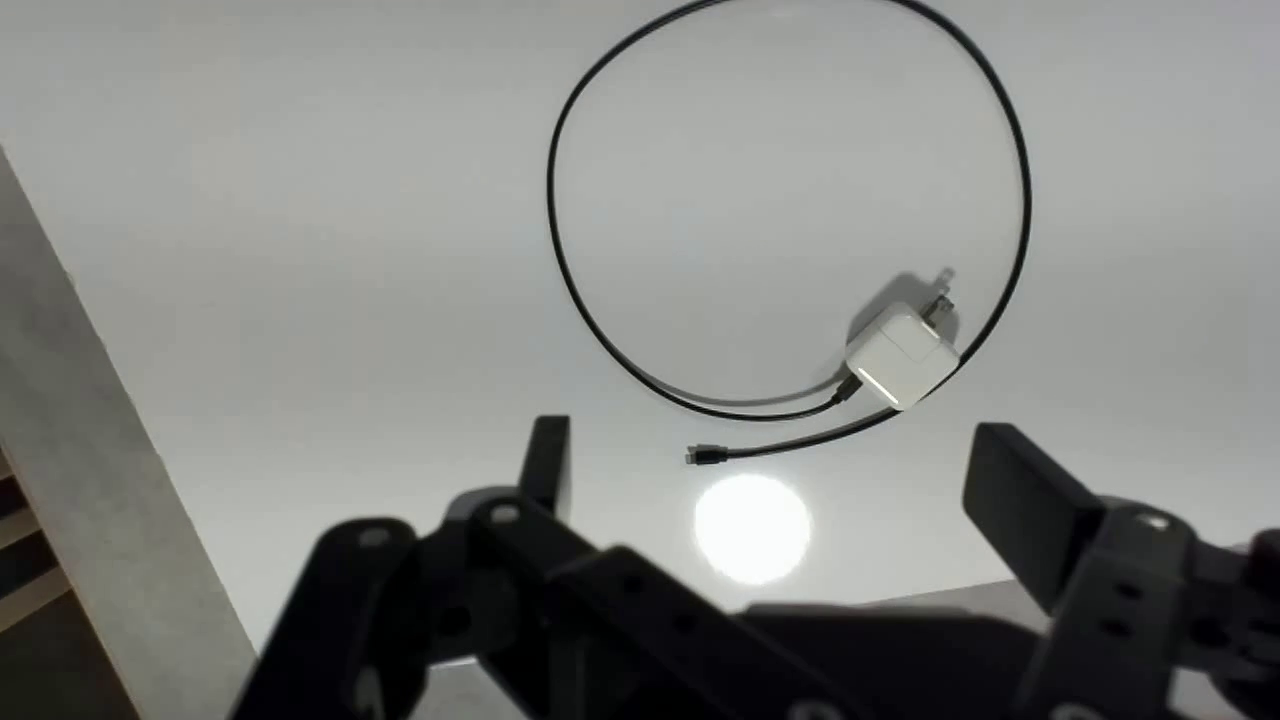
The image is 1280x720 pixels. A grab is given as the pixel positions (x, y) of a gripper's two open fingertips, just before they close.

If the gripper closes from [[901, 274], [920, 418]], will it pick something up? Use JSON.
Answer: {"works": true}

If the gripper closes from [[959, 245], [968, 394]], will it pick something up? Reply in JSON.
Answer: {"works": false, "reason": "slips"}

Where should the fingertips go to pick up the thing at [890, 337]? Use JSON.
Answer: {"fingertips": [[862, 302], [953, 380]]}

